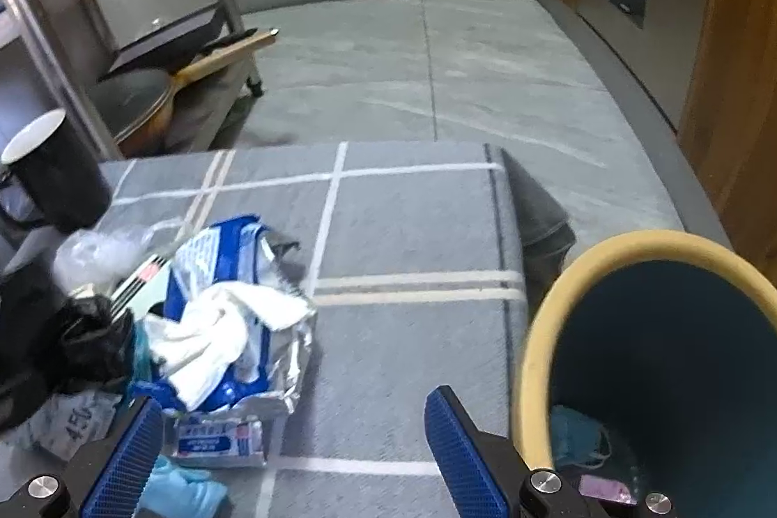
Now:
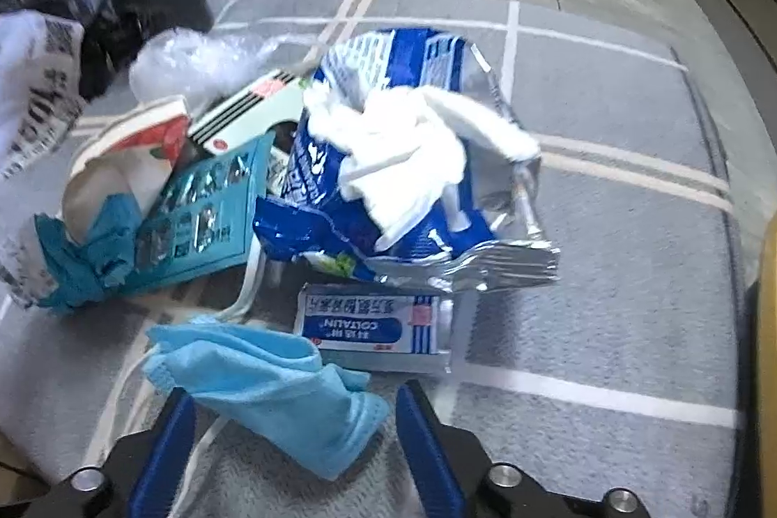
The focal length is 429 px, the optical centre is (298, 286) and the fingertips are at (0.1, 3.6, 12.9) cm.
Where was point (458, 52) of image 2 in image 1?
[256, 243]
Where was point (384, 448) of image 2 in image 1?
[235, 512]
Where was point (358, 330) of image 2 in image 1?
[209, 444]
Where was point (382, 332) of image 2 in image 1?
[222, 445]
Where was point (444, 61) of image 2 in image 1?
[249, 250]
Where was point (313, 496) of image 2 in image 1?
out of view
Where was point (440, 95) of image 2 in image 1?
[236, 288]
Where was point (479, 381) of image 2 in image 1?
[289, 467]
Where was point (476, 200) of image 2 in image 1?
[270, 353]
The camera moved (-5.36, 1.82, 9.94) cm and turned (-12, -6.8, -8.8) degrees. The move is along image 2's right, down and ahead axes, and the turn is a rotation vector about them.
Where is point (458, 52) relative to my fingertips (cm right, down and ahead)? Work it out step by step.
Match in image 1: (256, 243)
Lens distortion: too large to triangulate
Estimated depth ≈ 15.5 cm
Right of the camera ≈ 6.9 cm
Down from the camera ≈ -10.0 cm
Offset = (right, down, depth) - fingertips = (6.9, -10.0, 15.5) - (0.1, 3.6, 12.9) = (6.8, -13.6, 2.6) cm
Would closing now pinch that exact spot? no
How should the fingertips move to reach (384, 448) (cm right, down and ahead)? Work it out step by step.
Match in image 1: (235, 512)
Lens distortion: too large to triangulate
Estimated depth ≈ 13.9 cm
Right of the camera ≈ 3.0 cm
Down from the camera ≈ 5.6 cm
Offset = (right, down, depth) - fingertips = (3.0, 5.6, 13.9) - (0.1, 3.6, 12.9) = (2.9, 2.0, 1.0) cm
Would closing now pinch that exact spot? no
